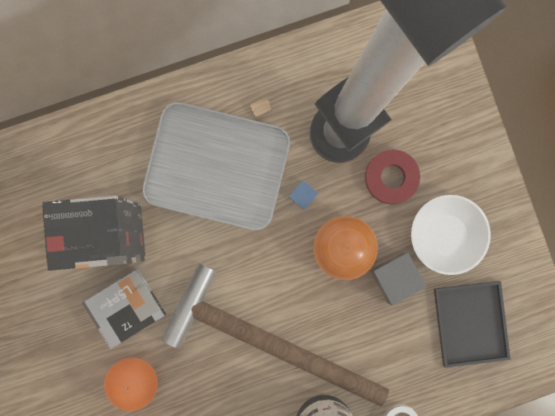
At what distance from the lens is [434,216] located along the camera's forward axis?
47.61 inches

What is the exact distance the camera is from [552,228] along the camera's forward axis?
6.867 ft

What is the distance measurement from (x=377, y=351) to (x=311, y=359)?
92 mm

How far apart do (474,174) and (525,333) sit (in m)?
0.223

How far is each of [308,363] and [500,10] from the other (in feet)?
2.352

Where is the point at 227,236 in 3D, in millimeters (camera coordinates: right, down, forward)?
(-66, 37, 1210)

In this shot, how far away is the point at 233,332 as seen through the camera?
3.876 feet

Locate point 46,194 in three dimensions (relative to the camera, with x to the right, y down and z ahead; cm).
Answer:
(-30.1, -1.8, 121.0)

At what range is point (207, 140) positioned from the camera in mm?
1212

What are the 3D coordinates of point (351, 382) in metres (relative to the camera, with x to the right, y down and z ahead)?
(0.095, 0.225, 1.179)

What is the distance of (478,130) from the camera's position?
1220mm

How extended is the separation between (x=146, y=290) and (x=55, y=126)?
0.248 meters

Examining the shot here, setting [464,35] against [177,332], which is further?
[177,332]

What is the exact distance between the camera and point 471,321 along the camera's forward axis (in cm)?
120.7

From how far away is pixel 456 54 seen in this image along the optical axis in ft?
4.017

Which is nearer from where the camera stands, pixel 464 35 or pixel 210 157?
pixel 464 35

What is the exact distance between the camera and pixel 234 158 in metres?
1.212

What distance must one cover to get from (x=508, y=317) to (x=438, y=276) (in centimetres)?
10.7

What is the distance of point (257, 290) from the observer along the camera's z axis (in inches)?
47.56

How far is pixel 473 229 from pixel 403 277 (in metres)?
0.124
